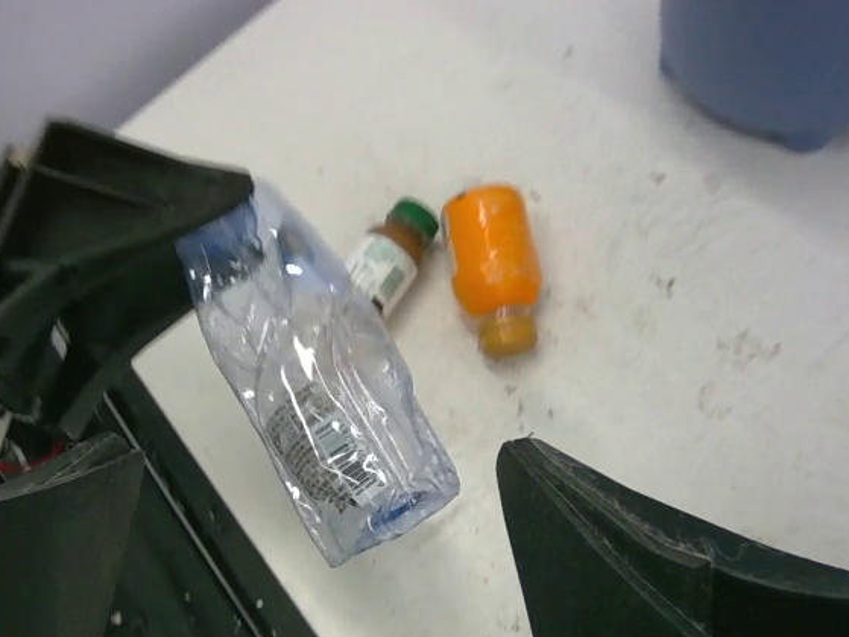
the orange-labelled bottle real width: 60mm.
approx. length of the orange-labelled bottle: 121mm.
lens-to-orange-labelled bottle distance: 455mm.
